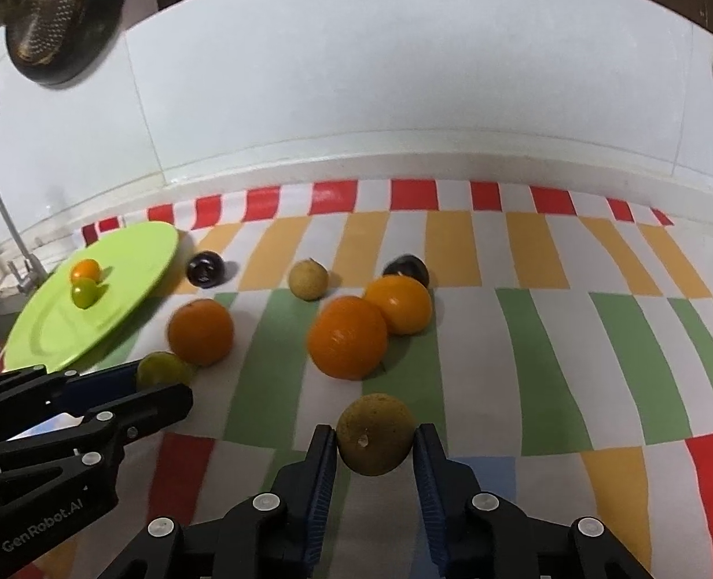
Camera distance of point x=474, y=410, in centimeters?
Looks like 15 cm.
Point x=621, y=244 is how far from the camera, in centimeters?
About 24 cm.
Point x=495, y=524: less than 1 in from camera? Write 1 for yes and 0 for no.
0
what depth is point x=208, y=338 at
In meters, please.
It's about 0.18 m away.
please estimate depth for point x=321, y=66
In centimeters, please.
Depth: 28 cm.
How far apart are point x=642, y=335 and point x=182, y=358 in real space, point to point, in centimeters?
That's roughly 27 cm.
